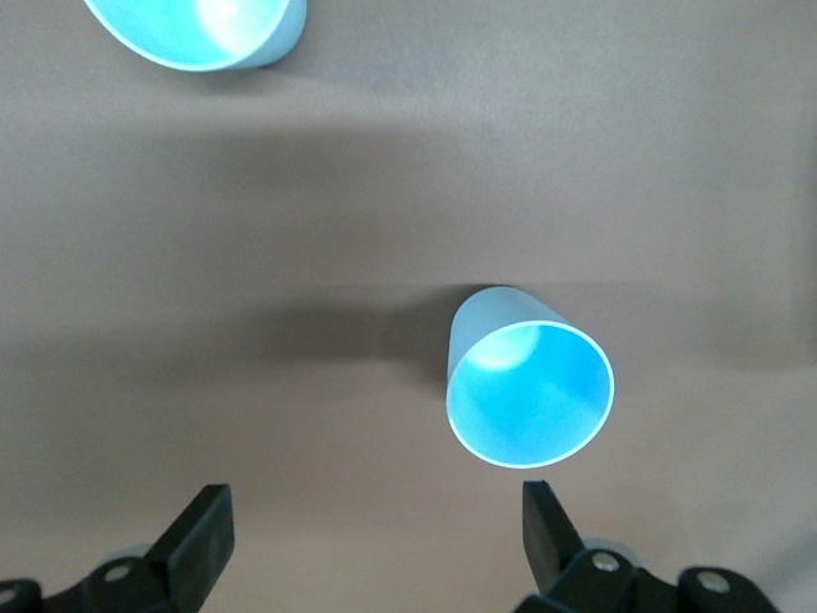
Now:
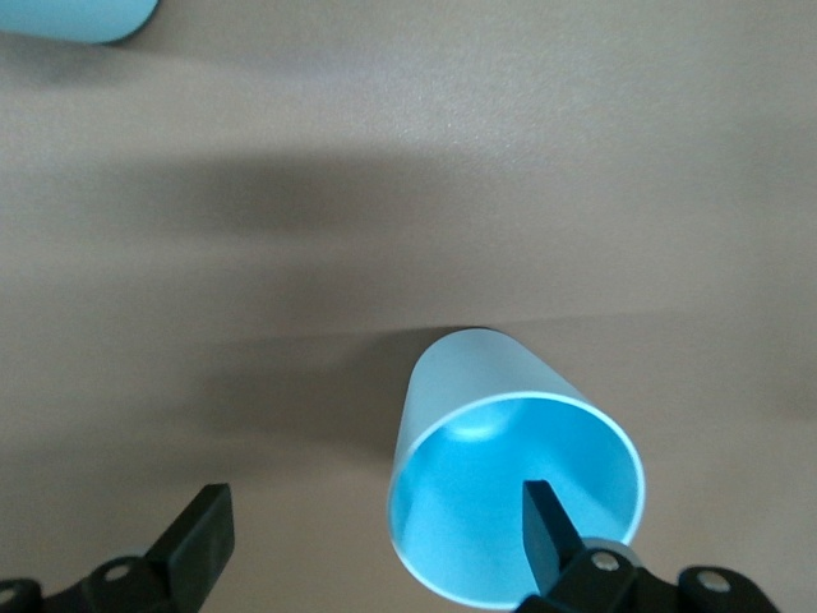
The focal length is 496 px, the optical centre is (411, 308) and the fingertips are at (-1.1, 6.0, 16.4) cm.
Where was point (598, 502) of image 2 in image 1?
[584, 401]
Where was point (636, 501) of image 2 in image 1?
[609, 398]
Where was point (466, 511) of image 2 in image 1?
[495, 413]
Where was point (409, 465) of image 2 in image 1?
[455, 377]
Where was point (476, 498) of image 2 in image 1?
[502, 406]
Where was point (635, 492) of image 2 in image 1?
[608, 392]
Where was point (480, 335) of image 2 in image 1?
[506, 291]
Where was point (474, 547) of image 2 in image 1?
[501, 435]
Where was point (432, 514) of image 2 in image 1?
[473, 412]
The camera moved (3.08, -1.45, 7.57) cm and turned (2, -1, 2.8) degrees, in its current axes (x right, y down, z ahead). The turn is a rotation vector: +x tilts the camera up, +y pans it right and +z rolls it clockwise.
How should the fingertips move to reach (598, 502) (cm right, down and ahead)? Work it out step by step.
In image 1: (584, 401)
Lens distortion: small
Without the rotation = (584, 401) rotated by (-2, 1, -2.8) degrees = (600, 411)
Shift in y = 411 - 502 = -91 px
Pixels from centre = 411 - 308 = 103 px
Depth = (focal length × move down - pixels from centre × move ahead) / shift = (496 × (-1.45) - 103 × 7.57) / (-91) = (-719.2 - 779.71) / (-91) = -1498.91 / (-91) = 16.5 cm
Right of the camera = (x - centre x) × depth / focal length = (598 - 411) × 16.5 / 496 = 6.2 cm
Down from the camera = (y - centre y) × depth / focal length = (502 - 308) × 16.5 / 496 = 6.5 cm
Offset = (right, down, depth) - fingertips = (6.2, 6.5, 16.5) - (-1.1, 6.0, 16.4) = (7.3, 0.5, 0.1) cm
If I closed now, would that point be between the fingertips? no
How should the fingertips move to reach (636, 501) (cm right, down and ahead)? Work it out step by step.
In image 1: (609, 398)
Lens distortion: small
Without the rotation = (609, 398) rotated by (-2, 1, -2.8) degrees = (625, 407)
Shift in y = 407 - 501 = -94 px
Pixels from centre = 407 - 308 = 99 px
Depth = (focal length × move down - pixels from centre × move ahead) / shift = (496 × (-1.45) - 99 × 7.57) / (-94) = (-719.2 - 749.43) / (-94) = -1468.63 / (-94) = 15.6 cm
Right of the camera = (x - centre x) × depth / focal length = (636 - 411) × 15.6 / 496 = 7.1 cm
Down from the camera = (y - centre y) × depth / focal length = (501 - 308) × 15.6 / 496 = 6.1 cm
Offset = (right, down, depth) - fingertips = (7.1, 6.1, 15.6) - (-1.1, 6.0, 16.4) = (8.2, 0.1, -0.8) cm
If I closed now, would that point be between the fingertips? no
